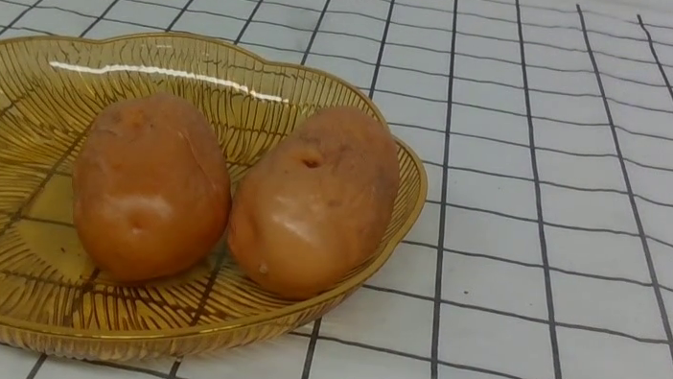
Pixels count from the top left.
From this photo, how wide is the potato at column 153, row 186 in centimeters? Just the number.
6.2
